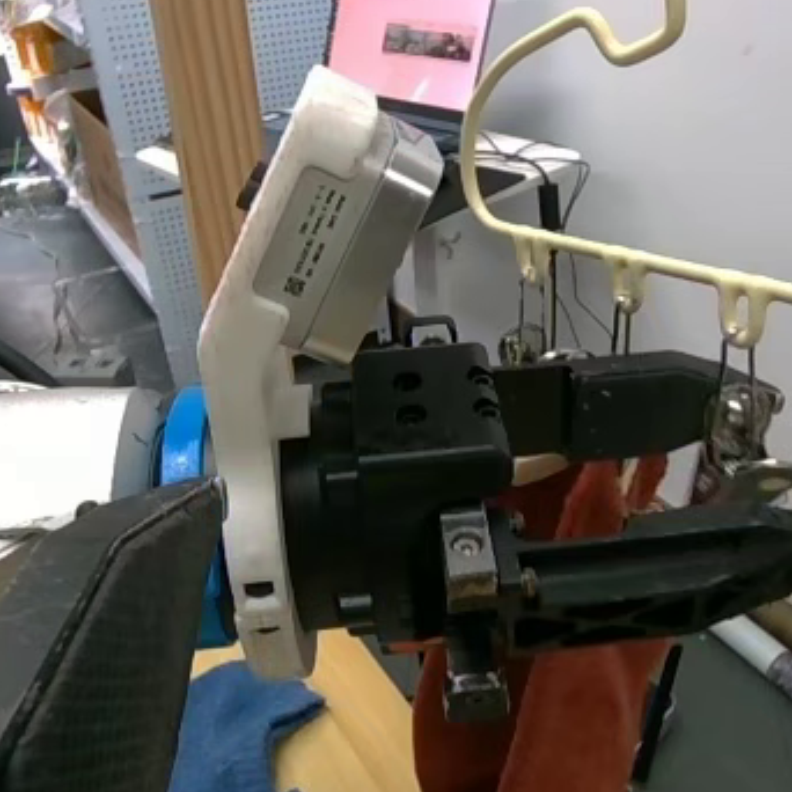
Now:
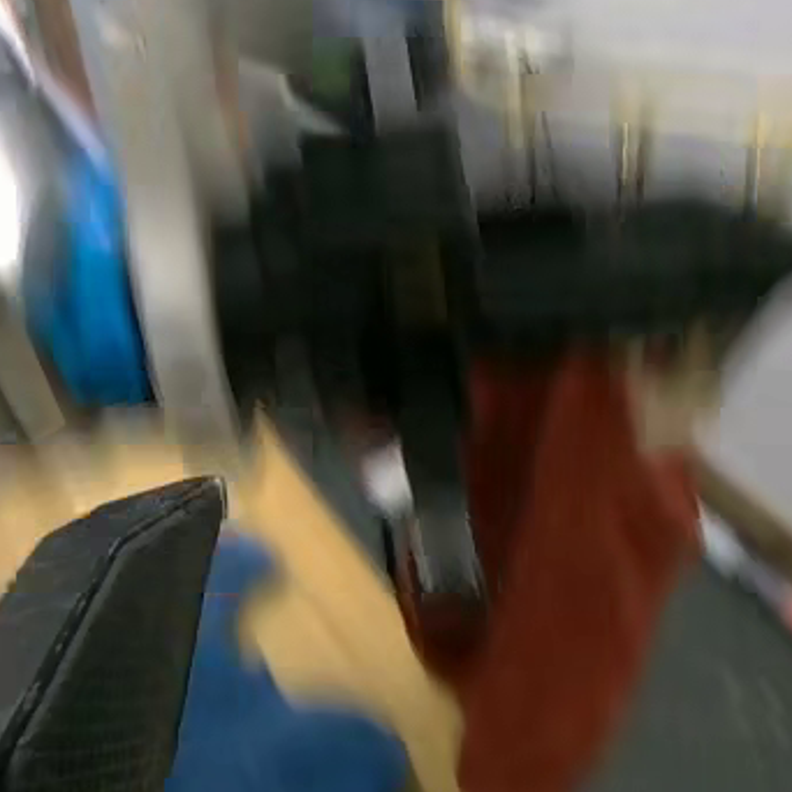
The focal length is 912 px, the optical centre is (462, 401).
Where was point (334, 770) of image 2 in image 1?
out of view
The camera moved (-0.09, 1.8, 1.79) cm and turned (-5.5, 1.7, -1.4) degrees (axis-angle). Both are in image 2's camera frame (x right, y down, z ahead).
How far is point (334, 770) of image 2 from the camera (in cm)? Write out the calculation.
Same point in image 1: out of view, so can't triangulate
Estimated depth ≈ 31.7 cm
